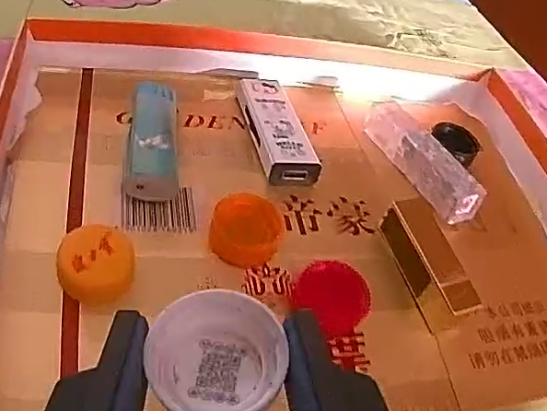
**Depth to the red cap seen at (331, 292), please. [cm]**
21.6 centimeters

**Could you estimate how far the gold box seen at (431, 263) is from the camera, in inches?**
8.9 inches

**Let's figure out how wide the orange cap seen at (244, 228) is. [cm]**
3.0 centimeters

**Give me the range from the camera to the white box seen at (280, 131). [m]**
0.276 meters

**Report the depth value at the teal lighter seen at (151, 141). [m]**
0.251 meters

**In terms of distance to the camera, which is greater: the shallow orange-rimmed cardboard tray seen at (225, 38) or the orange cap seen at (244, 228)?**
the shallow orange-rimmed cardboard tray

